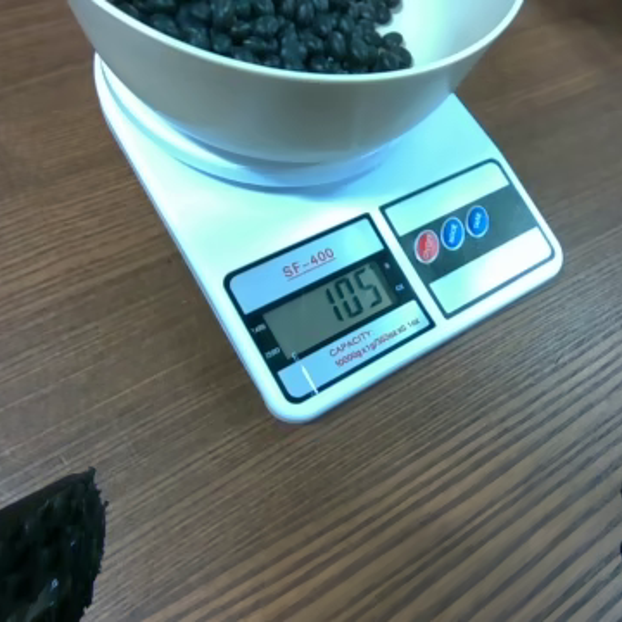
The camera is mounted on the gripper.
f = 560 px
With the gripper opened to 4 centimetres, will the display seen at [330, 310] fit between the fingers? Reply YES or NO.
YES

What's the physical length of the display seen at [330, 310]? Measure in cm.
about 5.0 centimetres

